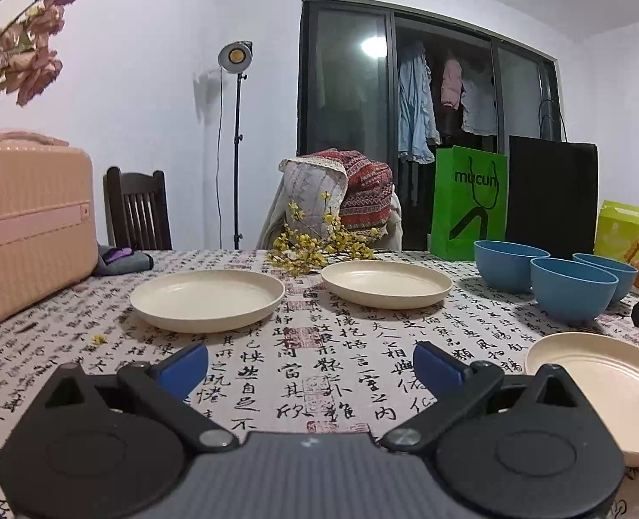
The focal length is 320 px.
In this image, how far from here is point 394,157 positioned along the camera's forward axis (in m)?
2.222

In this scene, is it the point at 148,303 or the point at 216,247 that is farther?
the point at 216,247

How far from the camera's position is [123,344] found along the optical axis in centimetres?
29.1

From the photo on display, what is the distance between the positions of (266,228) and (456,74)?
8.221 feet

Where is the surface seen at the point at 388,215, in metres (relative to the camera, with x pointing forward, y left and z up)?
(1.316, -0.285, 0.181)

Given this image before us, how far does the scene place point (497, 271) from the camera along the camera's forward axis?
0.493 metres

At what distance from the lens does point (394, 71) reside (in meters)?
2.074

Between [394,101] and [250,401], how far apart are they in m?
2.364

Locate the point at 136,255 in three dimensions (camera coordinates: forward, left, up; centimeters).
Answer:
(65.6, 41.8, 1.1)

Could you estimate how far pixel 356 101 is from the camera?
84.24 inches

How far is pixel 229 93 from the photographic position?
176.0 centimetres

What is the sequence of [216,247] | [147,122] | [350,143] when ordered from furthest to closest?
[350,143], [216,247], [147,122]

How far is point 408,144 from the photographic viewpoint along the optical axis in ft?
9.096

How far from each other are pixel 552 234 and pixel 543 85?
2.664 metres

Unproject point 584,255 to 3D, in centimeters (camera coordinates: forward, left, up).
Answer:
(50.2, -55.2, 1.1)

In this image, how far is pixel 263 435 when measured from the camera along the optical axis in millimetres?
60

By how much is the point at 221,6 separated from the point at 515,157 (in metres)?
2.229

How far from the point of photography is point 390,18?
1.955m

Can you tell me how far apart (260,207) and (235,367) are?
1.795 meters

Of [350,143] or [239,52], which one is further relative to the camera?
[350,143]

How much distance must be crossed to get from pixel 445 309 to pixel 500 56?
290.1 cm

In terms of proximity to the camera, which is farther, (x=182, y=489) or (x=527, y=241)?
(x=527, y=241)

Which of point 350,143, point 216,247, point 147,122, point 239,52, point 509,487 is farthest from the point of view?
point 350,143
